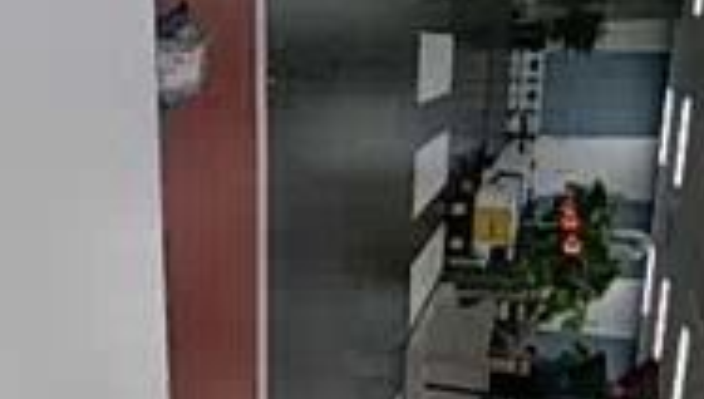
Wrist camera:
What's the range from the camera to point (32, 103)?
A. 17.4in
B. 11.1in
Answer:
A
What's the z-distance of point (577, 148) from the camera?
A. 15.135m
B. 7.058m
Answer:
A
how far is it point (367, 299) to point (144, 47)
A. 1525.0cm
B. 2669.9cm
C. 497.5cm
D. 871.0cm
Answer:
C
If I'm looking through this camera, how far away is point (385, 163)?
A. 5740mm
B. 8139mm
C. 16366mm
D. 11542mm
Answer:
A
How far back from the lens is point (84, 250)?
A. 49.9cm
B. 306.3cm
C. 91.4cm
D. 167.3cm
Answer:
A
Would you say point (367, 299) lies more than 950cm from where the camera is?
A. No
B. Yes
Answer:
A
